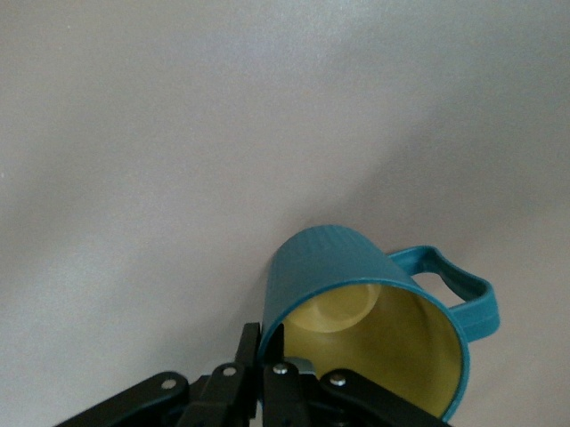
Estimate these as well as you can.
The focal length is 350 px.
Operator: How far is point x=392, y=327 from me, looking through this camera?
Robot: 19.7 cm
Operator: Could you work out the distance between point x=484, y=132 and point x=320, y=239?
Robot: 13.0 cm
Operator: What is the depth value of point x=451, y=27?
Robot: 20.4 cm
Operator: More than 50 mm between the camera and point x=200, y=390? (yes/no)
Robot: Yes
